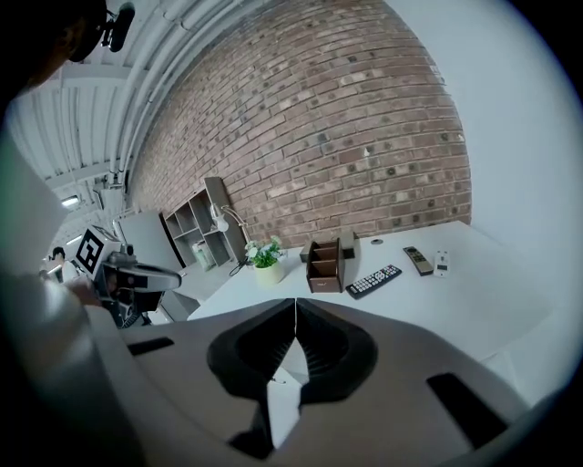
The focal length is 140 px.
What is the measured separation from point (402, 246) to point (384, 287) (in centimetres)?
25.2

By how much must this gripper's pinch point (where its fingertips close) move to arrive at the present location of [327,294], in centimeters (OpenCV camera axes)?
(11.1, 13.7, 30.1)

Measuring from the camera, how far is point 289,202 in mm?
748

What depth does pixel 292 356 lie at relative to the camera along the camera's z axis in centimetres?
25.5

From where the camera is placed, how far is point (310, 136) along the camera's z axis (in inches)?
22.78

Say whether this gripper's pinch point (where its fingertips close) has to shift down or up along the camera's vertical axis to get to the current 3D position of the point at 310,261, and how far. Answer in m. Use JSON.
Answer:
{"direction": "down", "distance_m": 0.037}

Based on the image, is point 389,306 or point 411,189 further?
point 411,189

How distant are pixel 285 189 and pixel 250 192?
24.2 cm

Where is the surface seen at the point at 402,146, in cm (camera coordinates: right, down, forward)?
(47.5, -38.5, 45.5)

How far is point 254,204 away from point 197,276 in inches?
29.36

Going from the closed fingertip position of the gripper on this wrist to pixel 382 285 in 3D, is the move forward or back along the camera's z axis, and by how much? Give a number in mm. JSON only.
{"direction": "forward", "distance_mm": 249}

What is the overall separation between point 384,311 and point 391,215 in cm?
48.1

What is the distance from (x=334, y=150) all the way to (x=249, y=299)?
74.1 centimetres

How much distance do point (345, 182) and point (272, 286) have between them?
569 mm

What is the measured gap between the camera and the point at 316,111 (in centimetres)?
52.0

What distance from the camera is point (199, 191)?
2.521ft

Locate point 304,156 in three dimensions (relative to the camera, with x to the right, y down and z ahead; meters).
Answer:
(0.051, -0.380, 0.626)

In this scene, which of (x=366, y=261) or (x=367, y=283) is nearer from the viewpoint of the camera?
(x=367, y=283)

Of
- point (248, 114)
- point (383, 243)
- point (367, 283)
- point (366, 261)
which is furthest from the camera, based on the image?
point (248, 114)

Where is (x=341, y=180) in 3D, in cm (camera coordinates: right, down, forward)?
(22.2, -25.4, 61.2)

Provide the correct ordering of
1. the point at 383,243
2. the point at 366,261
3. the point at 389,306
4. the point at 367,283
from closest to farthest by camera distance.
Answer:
the point at 389,306, the point at 367,283, the point at 366,261, the point at 383,243

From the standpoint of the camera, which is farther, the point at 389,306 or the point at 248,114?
the point at 248,114

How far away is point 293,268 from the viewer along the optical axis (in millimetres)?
620

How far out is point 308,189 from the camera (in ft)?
2.242

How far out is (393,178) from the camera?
52.4 cm

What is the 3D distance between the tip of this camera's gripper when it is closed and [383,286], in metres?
0.378

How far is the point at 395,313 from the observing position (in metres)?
0.262
